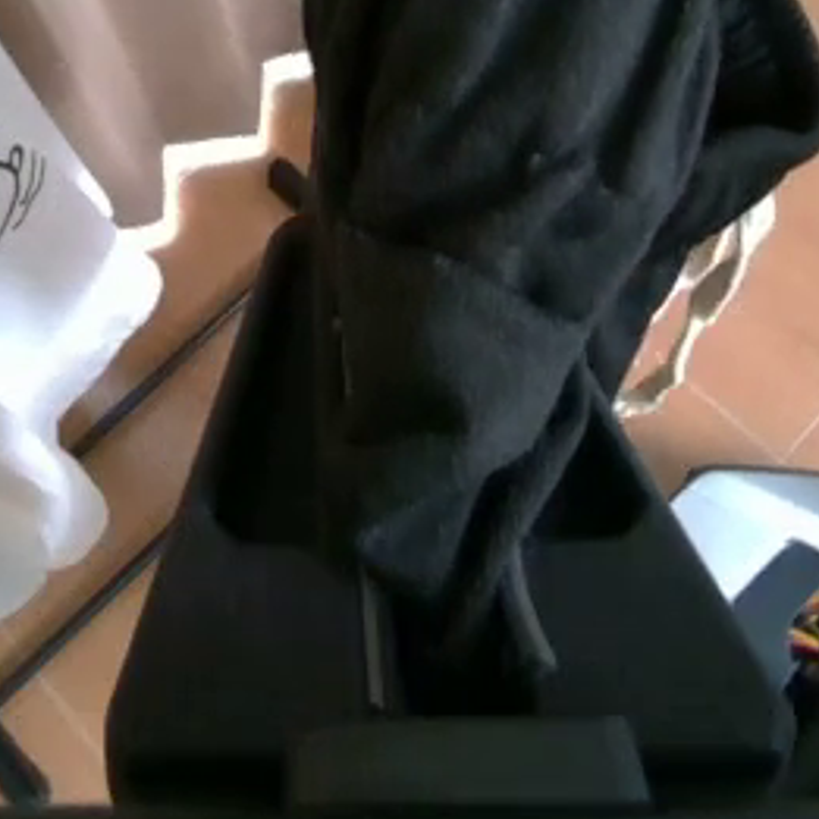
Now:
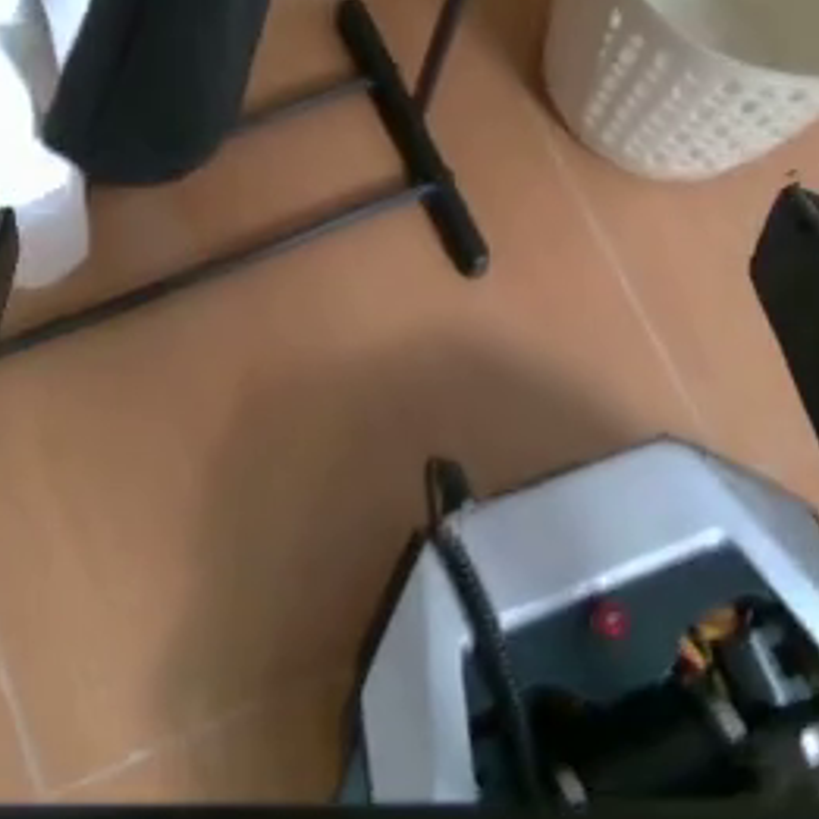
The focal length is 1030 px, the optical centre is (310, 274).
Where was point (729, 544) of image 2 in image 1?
[796, 542]
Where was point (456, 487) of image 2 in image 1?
hidden
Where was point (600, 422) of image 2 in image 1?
[642, 449]
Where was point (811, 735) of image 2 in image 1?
out of view
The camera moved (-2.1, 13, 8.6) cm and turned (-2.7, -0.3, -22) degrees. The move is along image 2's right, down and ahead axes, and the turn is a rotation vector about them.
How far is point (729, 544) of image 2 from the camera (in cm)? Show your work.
In image 1: (796, 542)
Lens distortion: small
Without the rotation = (796, 542) rotated by (2.7, 0.3, 22) degrees = (670, 653)
Parallax in y = 653 − 544 = 109 px
Pixels from centre = 653 − 274 = 379 px
Depth = (focal length × move down − pixels from centre × move ahead) ÷ parallax = (1030 × 13 − 379 × 8.6) ÷ 109 = (13390 − 3259.4) ÷ 109 = 10130.6 ÷ 109 = 92.9 cm
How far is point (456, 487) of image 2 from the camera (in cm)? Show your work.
In image 1: hidden, so can't triangulate
Depth by eye ≈ 94.4 cm
